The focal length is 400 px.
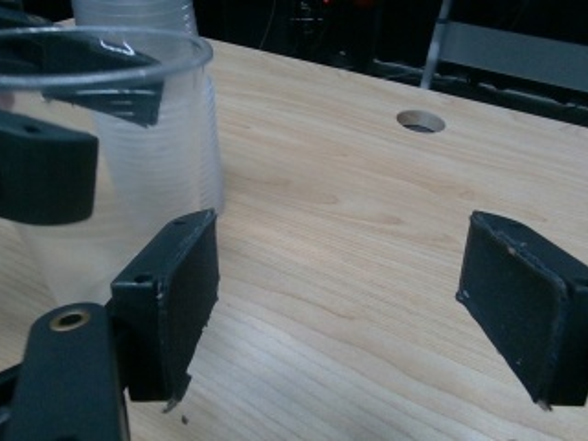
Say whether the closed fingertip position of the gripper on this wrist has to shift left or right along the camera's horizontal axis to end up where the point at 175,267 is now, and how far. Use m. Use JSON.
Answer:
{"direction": "left", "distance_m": 0.032}

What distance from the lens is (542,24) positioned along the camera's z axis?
1.528m

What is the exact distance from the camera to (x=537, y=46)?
4.573 feet

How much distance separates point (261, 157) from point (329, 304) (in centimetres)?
16.0

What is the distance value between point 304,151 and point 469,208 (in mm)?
144

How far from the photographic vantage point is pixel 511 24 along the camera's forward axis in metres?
1.561

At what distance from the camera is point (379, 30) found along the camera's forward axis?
161.1 centimetres

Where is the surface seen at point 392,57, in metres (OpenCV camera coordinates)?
(0.531, -0.876, 2.137)

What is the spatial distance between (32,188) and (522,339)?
0.341 feet

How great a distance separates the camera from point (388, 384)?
0.640 ft

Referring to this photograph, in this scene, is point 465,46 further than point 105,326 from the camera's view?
Yes

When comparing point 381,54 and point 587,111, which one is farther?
point 381,54

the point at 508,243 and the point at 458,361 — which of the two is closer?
the point at 508,243

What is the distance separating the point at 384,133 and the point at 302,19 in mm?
1549

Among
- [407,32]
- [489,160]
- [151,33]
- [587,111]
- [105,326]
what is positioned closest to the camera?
[105,326]

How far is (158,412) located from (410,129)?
1.075 ft

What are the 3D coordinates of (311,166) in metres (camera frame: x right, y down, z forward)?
(0.015, -0.046, 0.337)

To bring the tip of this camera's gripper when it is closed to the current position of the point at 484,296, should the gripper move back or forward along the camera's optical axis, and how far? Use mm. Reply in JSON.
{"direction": "back", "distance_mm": 21}

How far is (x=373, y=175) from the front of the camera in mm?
330

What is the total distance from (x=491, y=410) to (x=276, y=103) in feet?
1.110

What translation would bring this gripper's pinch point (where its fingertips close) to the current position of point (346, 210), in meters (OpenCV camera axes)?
(0.028, -0.014, 0.182)

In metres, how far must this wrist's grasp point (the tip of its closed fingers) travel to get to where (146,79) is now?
0.087

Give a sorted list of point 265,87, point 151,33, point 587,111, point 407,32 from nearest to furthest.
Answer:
1. point 151,33
2. point 265,87
3. point 587,111
4. point 407,32

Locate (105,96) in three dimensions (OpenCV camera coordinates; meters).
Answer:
(-0.065, -0.043, 0.138)

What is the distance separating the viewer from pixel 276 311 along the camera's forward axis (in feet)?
0.738

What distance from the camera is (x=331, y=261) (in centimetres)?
25.6

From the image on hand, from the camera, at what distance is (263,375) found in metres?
0.196
